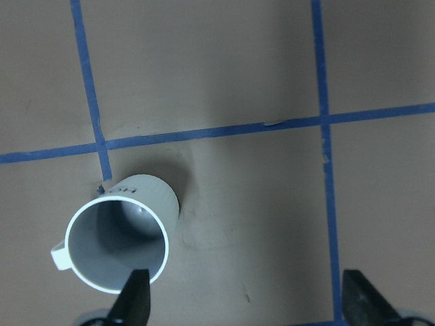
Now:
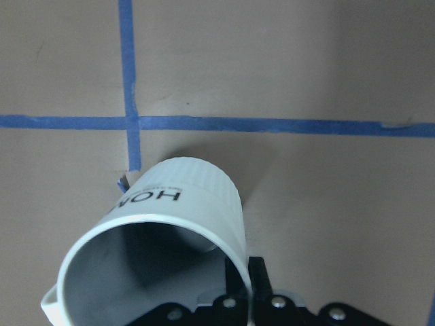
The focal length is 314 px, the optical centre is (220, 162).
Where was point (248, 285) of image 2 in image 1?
on the gripper
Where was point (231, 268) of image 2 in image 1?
on the gripper
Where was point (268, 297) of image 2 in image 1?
on the gripper
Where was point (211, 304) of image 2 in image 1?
on the gripper
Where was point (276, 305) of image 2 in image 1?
on the gripper
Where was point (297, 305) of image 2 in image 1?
on the gripper
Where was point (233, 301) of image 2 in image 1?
on the gripper
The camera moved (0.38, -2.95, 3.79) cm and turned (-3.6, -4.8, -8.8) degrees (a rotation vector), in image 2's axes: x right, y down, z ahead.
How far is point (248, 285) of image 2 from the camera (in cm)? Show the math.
Match in image 1: it moves with the camera, so can't triangulate
Estimated depth ≈ 12.7 cm
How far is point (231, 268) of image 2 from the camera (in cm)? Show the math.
Match in image 1: it moves with the camera, so can't triangulate
Estimated depth ≈ 14.4 cm
